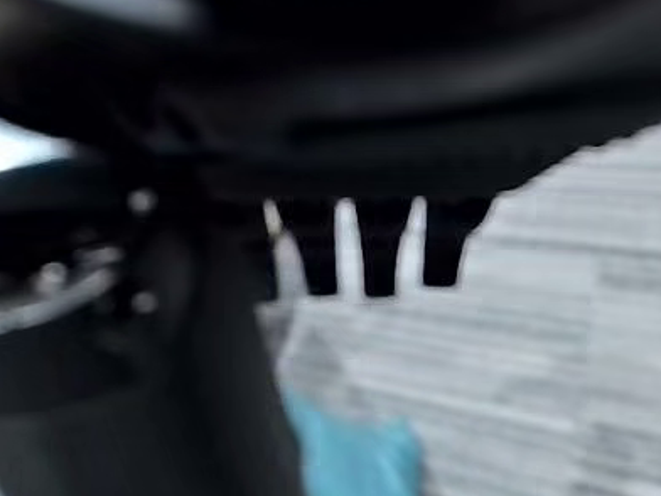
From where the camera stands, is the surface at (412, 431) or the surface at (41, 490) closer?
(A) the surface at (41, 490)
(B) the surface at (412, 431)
(A) the surface at (41, 490)
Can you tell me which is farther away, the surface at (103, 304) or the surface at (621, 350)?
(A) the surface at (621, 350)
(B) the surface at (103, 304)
(A) the surface at (621, 350)
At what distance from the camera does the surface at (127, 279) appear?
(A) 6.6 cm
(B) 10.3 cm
(A) 6.6 cm
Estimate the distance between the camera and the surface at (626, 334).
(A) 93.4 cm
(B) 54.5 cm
(B) 54.5 cm
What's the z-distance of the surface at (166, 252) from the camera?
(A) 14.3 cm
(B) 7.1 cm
(B) 7.1 cm
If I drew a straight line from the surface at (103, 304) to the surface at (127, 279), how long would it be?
0.4 cm
